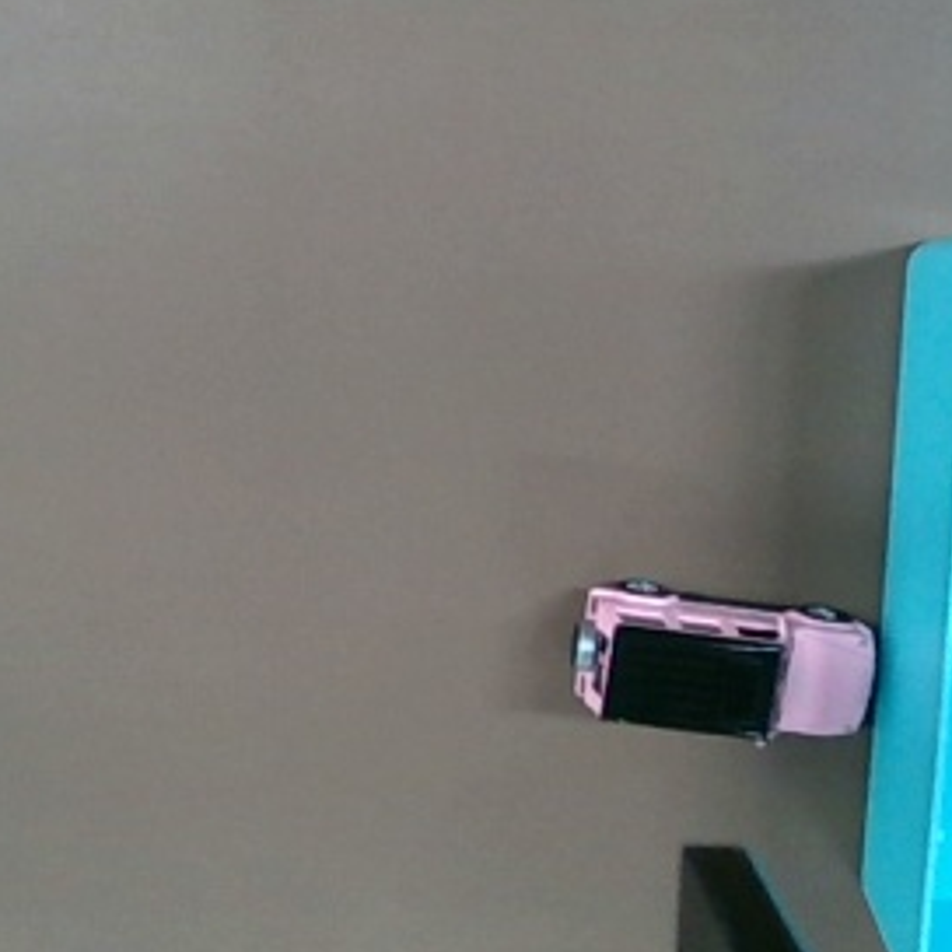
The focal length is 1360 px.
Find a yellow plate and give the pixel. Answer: I can't see the yellow plate here.
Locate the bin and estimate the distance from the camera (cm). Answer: (936, 684), 51.9 cm
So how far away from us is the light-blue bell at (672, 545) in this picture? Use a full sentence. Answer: The camera can't see the light-blue bell from here.
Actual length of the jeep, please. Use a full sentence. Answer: From one end to the other, the jeep is roughly 13.1 cm.
